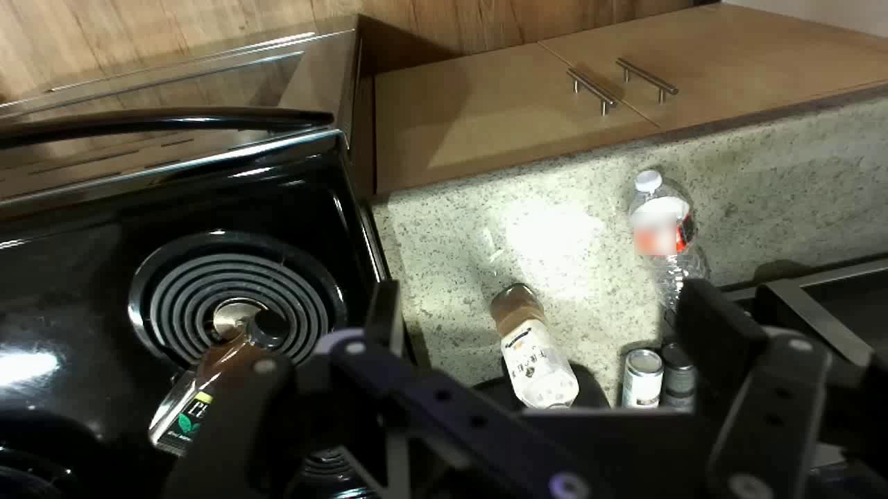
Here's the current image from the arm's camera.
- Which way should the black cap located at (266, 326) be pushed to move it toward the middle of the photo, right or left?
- right
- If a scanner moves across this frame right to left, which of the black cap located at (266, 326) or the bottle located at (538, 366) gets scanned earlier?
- the bottle
